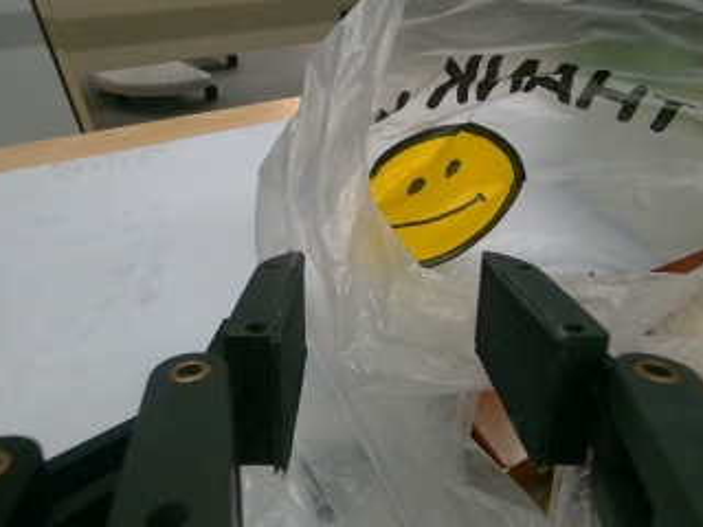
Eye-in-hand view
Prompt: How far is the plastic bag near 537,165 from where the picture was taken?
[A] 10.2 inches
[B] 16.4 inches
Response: A

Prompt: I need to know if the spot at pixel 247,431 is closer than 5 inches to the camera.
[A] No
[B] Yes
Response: B

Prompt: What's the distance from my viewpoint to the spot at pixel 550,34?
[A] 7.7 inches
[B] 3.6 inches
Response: A

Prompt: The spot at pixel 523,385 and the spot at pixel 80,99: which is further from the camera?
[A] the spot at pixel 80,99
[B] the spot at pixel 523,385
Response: A

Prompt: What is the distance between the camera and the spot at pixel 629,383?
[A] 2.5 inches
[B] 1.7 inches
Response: A

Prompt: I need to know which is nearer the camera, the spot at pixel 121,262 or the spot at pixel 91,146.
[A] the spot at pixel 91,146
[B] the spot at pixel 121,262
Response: B

